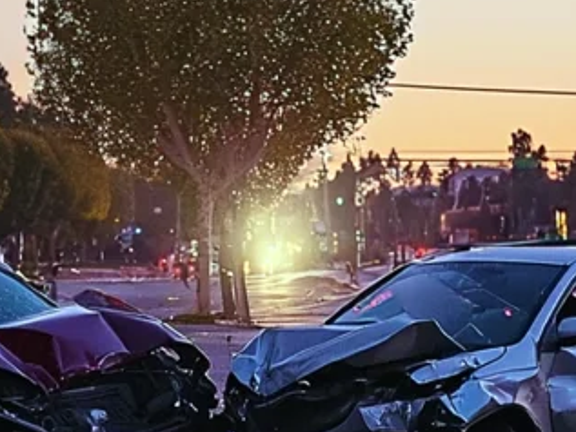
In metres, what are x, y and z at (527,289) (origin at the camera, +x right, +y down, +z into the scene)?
(1.39, 0.42, 11.56)

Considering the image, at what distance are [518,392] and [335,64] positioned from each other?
3343cm

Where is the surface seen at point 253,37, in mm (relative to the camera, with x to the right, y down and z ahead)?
(-742, -3847, 42443)

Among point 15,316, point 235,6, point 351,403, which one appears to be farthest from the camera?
point 235,6

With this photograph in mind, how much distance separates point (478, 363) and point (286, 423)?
1.09 m

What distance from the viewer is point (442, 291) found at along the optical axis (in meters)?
12.0

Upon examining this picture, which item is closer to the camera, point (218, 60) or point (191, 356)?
point (191, 356)

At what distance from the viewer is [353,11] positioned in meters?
43.6

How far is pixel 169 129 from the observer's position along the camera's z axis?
147 feet

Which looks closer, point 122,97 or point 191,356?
point 191,356

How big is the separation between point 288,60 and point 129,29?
11.6 feet

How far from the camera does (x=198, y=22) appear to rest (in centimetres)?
4254

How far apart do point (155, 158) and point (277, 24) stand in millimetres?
5390

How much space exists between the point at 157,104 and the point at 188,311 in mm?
6604

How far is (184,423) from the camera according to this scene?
11094mm

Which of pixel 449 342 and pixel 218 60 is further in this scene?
pixel 218 60

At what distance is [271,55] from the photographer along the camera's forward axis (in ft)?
141

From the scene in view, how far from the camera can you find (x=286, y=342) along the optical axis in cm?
1123

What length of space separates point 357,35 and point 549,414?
109 ft

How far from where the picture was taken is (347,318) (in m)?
12.1

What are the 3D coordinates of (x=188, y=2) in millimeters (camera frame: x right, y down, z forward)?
(-2154, -4601, 42478)

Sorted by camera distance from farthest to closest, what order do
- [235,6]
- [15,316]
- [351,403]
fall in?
[235,6] → [15,316] → [351,403]

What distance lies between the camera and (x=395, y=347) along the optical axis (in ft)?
34.6
